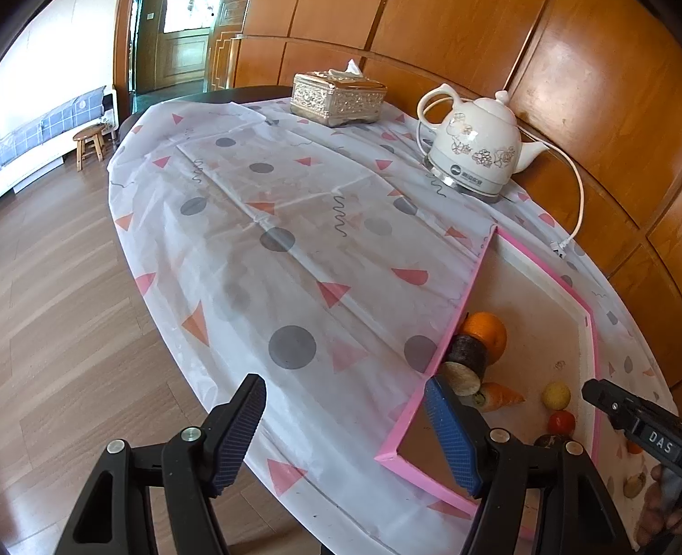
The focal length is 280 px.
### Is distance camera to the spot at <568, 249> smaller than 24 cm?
nope

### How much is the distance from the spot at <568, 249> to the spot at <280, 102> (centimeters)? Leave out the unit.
69.0

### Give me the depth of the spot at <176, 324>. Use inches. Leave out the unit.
7.4

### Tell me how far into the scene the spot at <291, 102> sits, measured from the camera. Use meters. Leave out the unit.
0.492

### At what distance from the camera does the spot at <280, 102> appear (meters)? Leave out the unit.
0.547

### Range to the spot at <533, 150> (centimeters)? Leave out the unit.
35.6

